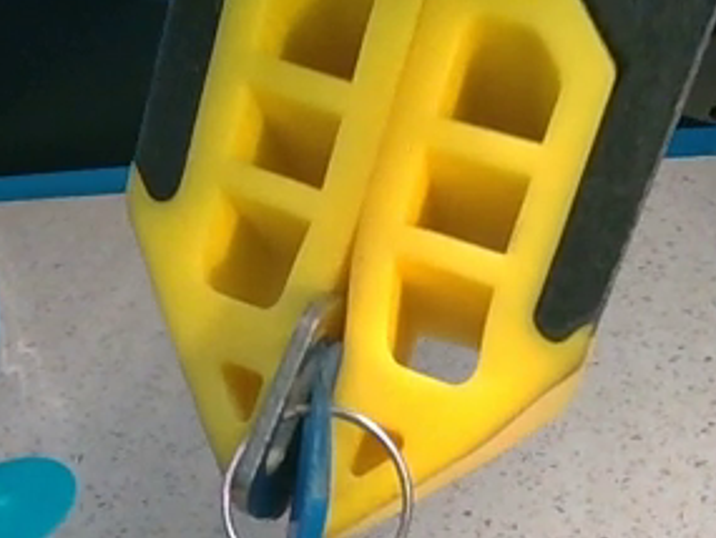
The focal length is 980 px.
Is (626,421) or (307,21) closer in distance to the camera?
(307,21)

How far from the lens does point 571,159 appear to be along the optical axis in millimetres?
92

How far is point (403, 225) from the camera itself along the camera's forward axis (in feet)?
0.318

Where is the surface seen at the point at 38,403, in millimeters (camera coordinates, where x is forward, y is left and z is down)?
(536, 178, 75)

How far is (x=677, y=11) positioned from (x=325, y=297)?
1.63 inches

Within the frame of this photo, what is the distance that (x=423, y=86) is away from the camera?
0.315 feet

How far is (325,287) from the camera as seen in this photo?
0.099 metres

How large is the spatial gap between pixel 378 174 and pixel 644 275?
469mm

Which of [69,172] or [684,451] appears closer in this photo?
[684,451]

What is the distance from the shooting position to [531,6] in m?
0.093

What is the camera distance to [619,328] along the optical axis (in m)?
0.502

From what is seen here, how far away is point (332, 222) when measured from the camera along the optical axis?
0.323 ft

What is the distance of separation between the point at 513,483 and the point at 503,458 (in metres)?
0.018

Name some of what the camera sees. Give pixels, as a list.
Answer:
- thin round silver keyring [315,504]

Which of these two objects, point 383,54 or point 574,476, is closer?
point 383,54

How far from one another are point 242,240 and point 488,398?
0.032 meters

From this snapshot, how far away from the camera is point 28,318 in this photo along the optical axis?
0.624 m

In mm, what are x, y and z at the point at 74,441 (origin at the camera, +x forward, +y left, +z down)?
(499, 148, 90)
